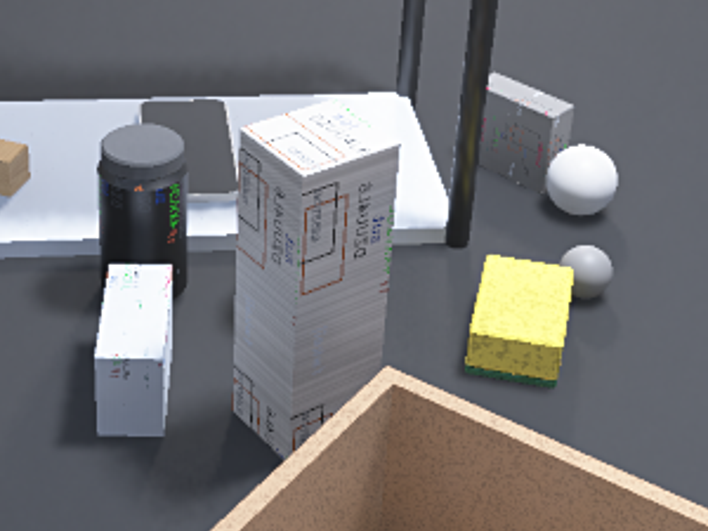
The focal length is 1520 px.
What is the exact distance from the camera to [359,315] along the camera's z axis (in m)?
0.95

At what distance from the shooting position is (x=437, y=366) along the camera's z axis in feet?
3.52

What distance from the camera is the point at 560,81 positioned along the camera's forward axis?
1.45 m

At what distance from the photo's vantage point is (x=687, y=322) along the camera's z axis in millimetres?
1138

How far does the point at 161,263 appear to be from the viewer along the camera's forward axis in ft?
3.56

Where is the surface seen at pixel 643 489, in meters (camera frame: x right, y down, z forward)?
(0.150, 0.117, 0.803)

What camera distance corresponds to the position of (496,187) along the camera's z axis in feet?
4.20

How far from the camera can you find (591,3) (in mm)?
1605

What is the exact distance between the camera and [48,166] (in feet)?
4.06

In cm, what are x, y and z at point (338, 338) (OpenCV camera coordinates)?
(-1.0, 4.5, 94.7)

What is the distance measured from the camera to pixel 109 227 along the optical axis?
1.07 meters

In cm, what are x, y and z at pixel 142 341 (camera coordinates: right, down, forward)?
(-13.5, 4.8, 96.9)
